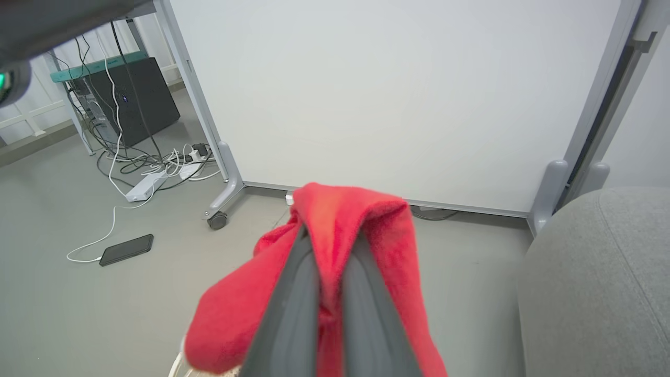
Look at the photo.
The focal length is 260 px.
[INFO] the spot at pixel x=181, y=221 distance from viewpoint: 36.7in
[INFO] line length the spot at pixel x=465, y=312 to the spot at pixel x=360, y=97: 21.5in
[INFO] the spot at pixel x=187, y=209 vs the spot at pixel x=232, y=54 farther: the spot at pixel x=187, y=209
